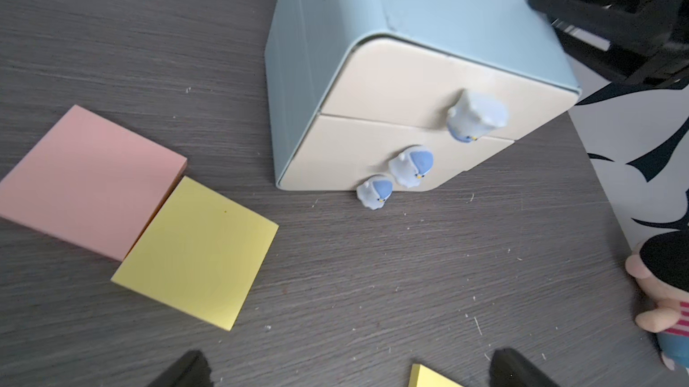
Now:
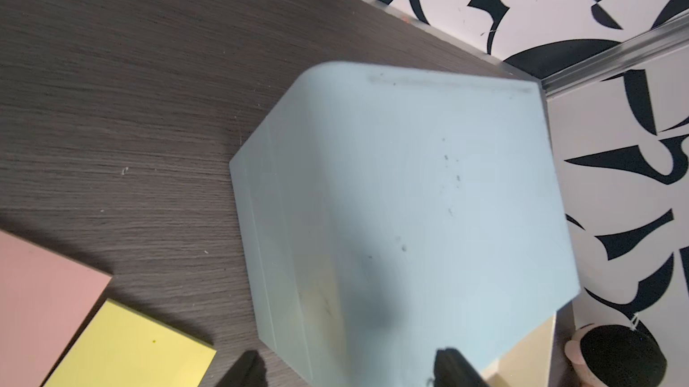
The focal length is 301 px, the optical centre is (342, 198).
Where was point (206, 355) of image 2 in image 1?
[269, 228]
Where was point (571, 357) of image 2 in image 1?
[635, 272]
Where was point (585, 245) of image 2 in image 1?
[618, 174]
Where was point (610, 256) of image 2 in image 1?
[648, 177]
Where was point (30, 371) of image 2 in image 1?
[132, 223]
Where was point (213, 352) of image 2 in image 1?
[275, 227]
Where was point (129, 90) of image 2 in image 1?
[186, 36]
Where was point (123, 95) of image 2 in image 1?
[181, 38]
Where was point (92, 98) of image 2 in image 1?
[159, 40]
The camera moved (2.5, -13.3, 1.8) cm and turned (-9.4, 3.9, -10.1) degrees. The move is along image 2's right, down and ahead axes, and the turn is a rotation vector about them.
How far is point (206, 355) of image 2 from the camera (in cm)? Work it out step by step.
Match in image 1: (269, 228)
Lens distortion: small, but non-square pixels can throw off triangulation
Depth ≈ 21.2 cm
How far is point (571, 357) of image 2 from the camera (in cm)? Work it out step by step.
Match in image 1: (635, 272)
Lens distortion: small, but non-square pixels can throw off triangulation
Depth ≈ 46.4 cm
